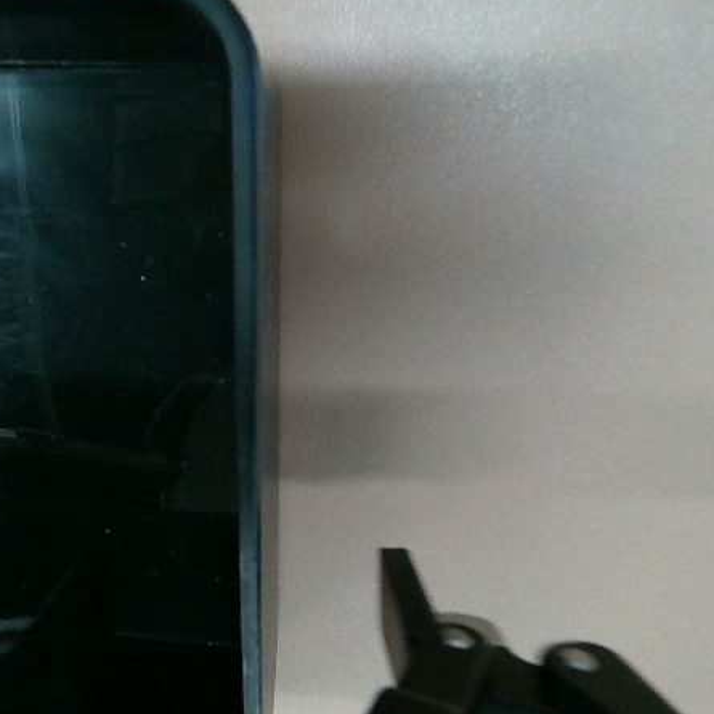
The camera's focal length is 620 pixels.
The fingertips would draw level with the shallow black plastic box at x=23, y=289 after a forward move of 0.052 m.
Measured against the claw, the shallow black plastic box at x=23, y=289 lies left.
